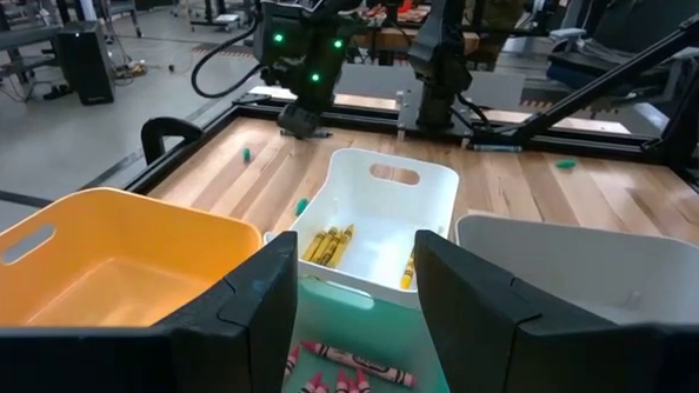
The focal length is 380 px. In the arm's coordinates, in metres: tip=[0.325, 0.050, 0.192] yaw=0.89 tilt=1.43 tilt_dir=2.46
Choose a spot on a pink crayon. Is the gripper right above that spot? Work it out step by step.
Pink crayon: at (391, 374)
Going straight down, the gripper lands: below the image
Error right in the image ≈ 0.043 m
Error up in the image ≈ 0.101 m
Image right, in the arm's axes = (cos(yaw), sin(yaw)) = (cos(0.89), sin(0.89)) = (0.629, 0.777)
Image up, in the arm's axes = (-sin(yaw), cos(yaw)) = (-0.777, 0.629)
Move = error right × image right + error up × image up = 0.043 × (0.629, 0.777) + 0.101 × (-0.777, 0.629) = (-0.051, 0.097) m
New position = tip + move = (0.325, 0.050) + (-0.051, 0.097) = (0.274, 0.147) m
Distance to move = √((-0.051)² + 0.097²) = 0.110 m
Lined up (within 0.02 m)? 0.110 ≥ 0.02, so no
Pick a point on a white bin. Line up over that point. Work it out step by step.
White bin: at (624, 275)
Going straight down, the gripper lands: below the image
Error right in the image ≈ 0.253 m
Error up in the image ≈ 0.165 m
Image right, in the arm's axes = (cos(yaw), sin(yaw)) = (cos(0.89), sin(0.89)) = (0.629, 0.777)
Image up, in the arm's axes = (-sin(yaw), cos(yaw)) = (-0.777, 0.629)
Move = error right × image right + error up × image up = 0.253 × (0.629, 0.777) + 0.165 × (-0.777, 0.629) = (0.031, 0.300) m
New position = tip + move = (0.325, 0.050) + (0.031, 0.300) = (0.356, 0.350) m
Distance to move = √(0.031² + 0.300²) = 0.302 m
Lined up before moving (within 0.02 m)? 0.302 ≥ 0.02, so no
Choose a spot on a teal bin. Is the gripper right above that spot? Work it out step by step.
Teal bin: at (360, 324)
Going straight down, the gripper lands: below the image
Error right in the image ≈ 0.020 m
Error up in the image ≈ 0.120 m
Image right, in the arm's axes = (cos(yaw), sin(yaw)) = (cos(0.89), sin(0.89)) = (0.629, 0.777)
Image up, in the arm's axes = (-sin(yaw), cos(yaw)) = (-0.777, 0.629)
Move = error right × image right + error up × image up = 0.020 × (0.629, 0.777) + 0.120 × (-0.777, 0.629) = (-0.081, 0.091) m
New position = tip + move = (0.325, 0.050) + (-0.081, 0.091) = (0.244, 0.141) m
Distance to move = √((-0.081)² + 0.091²) = 0.122 m
Lined up (within 0.02 m)? 0.122 ≥ 0.02, so no
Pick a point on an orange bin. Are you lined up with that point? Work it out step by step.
Orange bin: at (135, 252)
Going straight down, the gripper lands: below the image
Error right in the image ≈ -0.199 m
Error up in the image ≈ 0.216 m
Image right, in the arm's axes = (cos(yaw), sin(yaw)) = (cos(0.89), sin(0.89)) = (0.629, 0.777)
Image up, in the arm's axes = (-sin(yaw), cos(yaw)) = (-0.777, 0.629)
Move = error right × image right + error up × image up = -0.199 × (0.629, 0.777) + 0.216 × (-0.777, 0.629) = (-0.293, -0.019) m
New position = tip + move = (0.325, 0.050) + (-0.293, -0.019) = (0.032, 0.031) m
Distance to move = √((-0.293)² + (-0.019)²) = 0.294 m
Lined up (within 0.02 m)? 0.294 ≥ 0.02, so no
